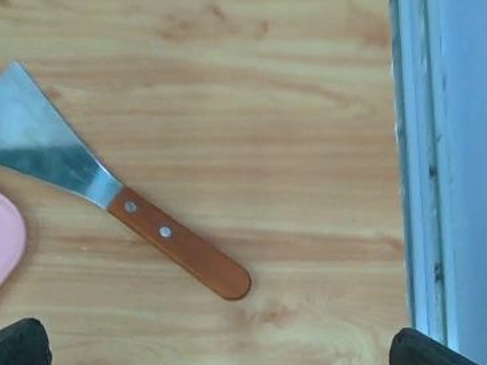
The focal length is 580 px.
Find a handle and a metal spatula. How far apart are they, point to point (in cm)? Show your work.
Handle: at (179, 244), depth ≈ 40.5 cm
Metal spatula: at (14, 131), depth ≈ 41.7 cm
Offset across the image ≈ 14.7 cm
Depth offset = 41.7 - 40.5 = 1.2 cm
Distance = sqrt(offset across the image^2 + depth offset^2) = sqrt(14.7^2 + 1.2^2) = 14.7 cm
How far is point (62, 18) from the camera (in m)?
0.43
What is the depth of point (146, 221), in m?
0.40
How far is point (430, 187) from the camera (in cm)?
45.1
